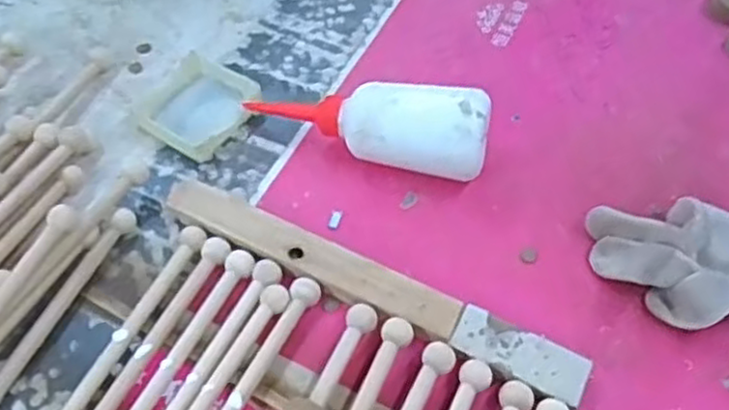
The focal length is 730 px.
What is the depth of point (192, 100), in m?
0.55
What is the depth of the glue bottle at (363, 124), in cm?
51.7
